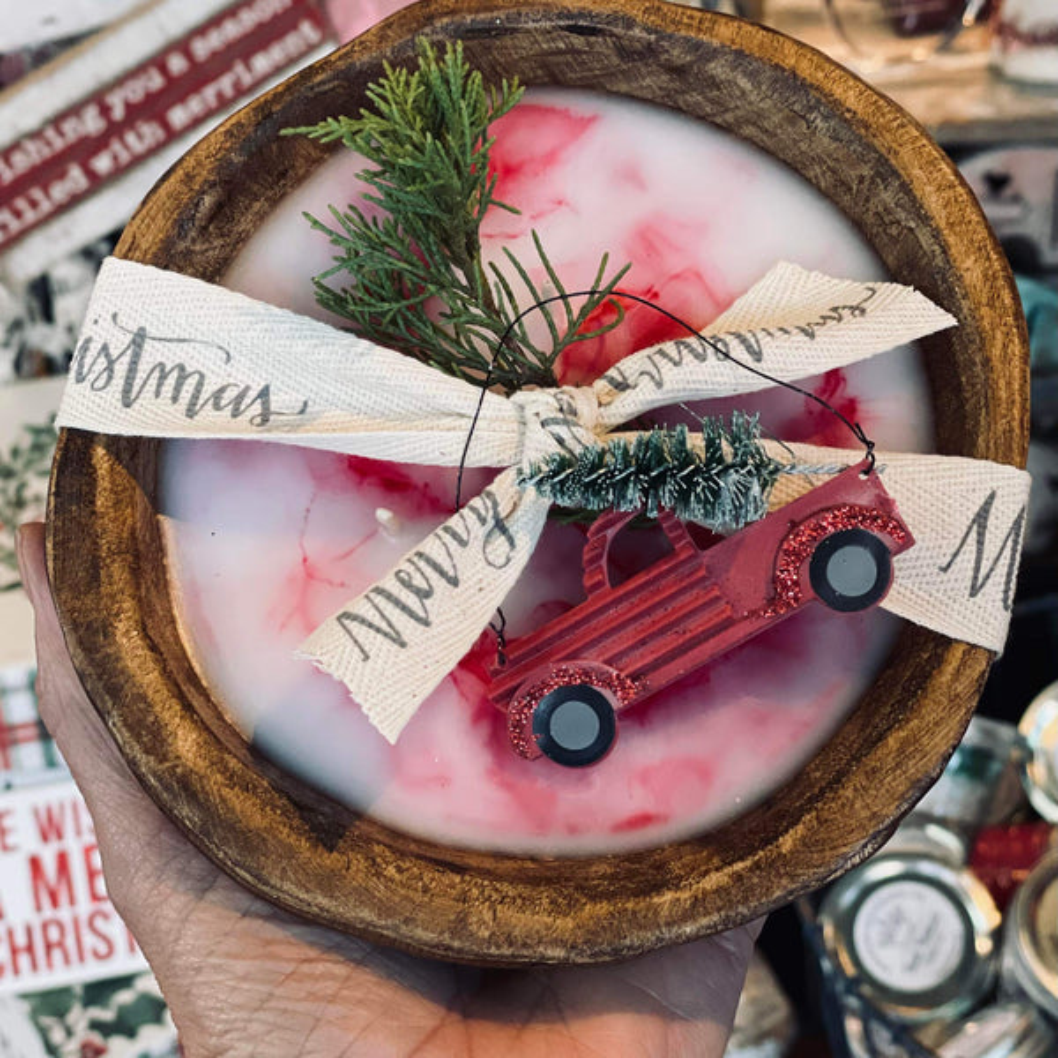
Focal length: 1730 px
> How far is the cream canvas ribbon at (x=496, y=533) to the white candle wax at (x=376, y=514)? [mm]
33 mm
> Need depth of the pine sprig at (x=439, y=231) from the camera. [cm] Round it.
33 cm
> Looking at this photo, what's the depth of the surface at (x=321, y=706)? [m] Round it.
0.34 m
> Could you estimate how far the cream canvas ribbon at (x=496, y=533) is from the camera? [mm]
323 mm
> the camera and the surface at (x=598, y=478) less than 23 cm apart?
Nope
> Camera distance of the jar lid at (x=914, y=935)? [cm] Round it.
53 cm
